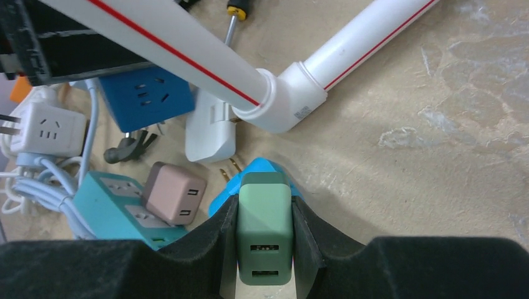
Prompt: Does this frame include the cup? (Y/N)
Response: N.

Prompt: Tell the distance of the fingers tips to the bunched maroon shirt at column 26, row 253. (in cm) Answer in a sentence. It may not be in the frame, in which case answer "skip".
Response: skip

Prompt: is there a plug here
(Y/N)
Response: Y.

